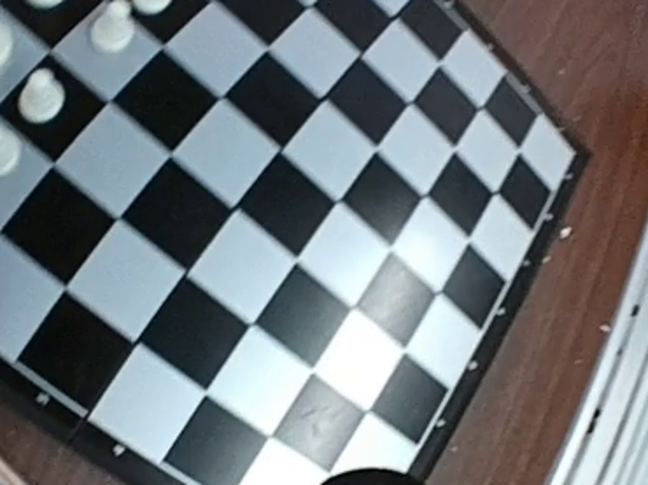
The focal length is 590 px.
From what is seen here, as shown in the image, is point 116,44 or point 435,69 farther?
point 435,69

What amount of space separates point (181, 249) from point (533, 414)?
21.2 cm

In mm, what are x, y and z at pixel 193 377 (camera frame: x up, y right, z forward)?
(-49, -49, 212)

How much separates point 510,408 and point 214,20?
0.792 feet

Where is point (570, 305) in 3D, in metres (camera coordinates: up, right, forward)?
(-0.036, 0.145, 0.327)

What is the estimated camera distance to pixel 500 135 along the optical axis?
293 mm

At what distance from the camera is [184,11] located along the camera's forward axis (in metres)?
0.227

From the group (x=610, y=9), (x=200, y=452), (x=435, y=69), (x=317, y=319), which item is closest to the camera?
(x=200, y=452)

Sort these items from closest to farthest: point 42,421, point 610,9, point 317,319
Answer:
point 42,421 < point 317,319 < point 610,9

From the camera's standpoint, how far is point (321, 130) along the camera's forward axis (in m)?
0.247

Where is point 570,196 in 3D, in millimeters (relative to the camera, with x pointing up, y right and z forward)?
(28, 138, 313)

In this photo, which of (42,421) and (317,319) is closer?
(42,421)

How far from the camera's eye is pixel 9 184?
191mm

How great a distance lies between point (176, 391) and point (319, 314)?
0.065 meters

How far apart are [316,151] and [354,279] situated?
0.183ft

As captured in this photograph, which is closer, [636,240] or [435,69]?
[435,69]

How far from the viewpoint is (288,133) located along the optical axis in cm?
24.0

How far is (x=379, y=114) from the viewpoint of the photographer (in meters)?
0.262

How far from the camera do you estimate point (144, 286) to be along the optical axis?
8.20 inches

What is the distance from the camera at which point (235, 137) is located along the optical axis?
23.0cm

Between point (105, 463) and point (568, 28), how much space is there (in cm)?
36.9

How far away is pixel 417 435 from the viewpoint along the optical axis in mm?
250

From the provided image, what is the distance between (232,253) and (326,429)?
0.081 metres
